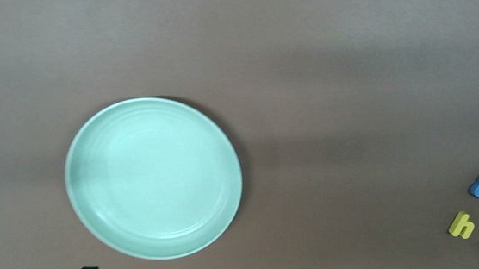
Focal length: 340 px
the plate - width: 199 millimetres
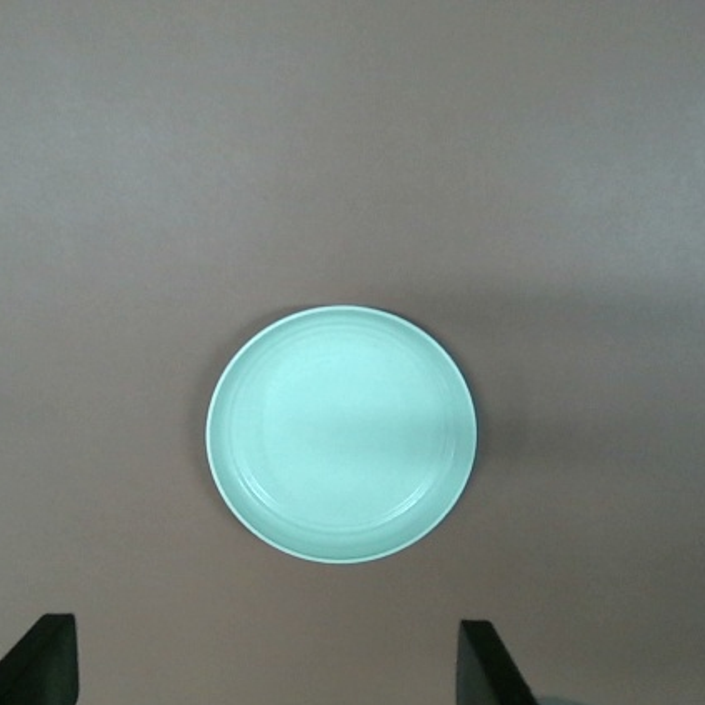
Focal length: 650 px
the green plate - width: 199 millimetres
